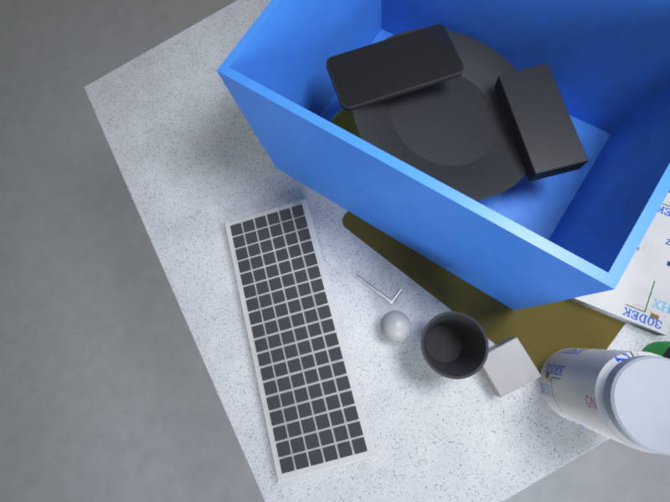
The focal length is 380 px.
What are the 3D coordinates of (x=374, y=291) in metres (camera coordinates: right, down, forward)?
(0.055, 0.056, 0.521)

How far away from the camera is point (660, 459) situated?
1167 mm

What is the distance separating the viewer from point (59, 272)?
1.56m

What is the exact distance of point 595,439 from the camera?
17.85 inches

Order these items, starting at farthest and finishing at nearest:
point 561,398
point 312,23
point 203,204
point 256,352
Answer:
point 203,204, point 256,352, point 312,23, point 561,398

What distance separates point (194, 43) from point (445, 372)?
668mm

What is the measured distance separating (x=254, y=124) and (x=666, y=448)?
1.684 feet

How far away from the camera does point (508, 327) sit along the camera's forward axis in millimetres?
493

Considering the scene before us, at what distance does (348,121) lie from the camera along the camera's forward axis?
1.863 feet

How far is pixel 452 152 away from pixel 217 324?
0.40 m

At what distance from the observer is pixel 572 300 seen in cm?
49.1

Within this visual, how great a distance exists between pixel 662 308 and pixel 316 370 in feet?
1.43

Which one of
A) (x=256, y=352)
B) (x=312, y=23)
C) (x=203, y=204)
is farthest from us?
(x=203, y=204)

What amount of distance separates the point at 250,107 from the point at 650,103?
0.47 m

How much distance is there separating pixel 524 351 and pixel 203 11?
2.02m

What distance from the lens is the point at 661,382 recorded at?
32.7 centimetres

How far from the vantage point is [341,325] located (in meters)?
0.51

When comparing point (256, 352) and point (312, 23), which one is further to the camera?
point (256, 352)

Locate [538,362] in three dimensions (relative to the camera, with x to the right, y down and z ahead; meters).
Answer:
(0.259, 0.143, 0.480)

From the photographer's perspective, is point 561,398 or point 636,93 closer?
point 561,398

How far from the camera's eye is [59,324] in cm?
150.8

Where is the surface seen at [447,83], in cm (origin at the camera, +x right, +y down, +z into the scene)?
(14.8, -22.1, 49.4)

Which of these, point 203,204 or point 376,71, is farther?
point 203,204
